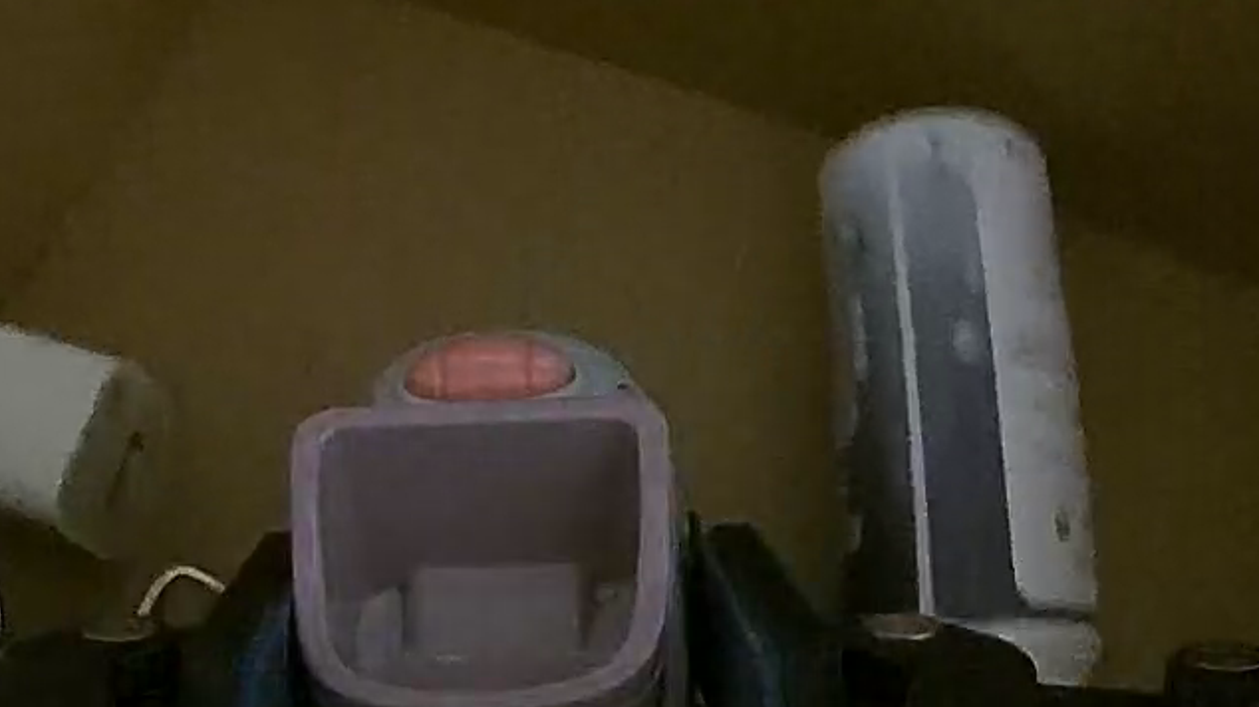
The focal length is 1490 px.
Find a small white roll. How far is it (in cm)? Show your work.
Location: (42, 455)
Edge pixels: (29, 519), (86, 347)
Apparent size = √((86 − 29)² + (519 − 347)²) = 181 px
Real size ≈ 2.6 cm
Distance = focal length × real size ÷ apparent size = 1490 × 2.6 ÷ 181 = 21.4 cm
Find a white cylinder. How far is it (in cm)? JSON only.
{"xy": [956, 366], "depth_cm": 17.7}
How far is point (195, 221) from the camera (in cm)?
24.5
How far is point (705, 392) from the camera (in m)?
0.22
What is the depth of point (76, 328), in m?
0.24
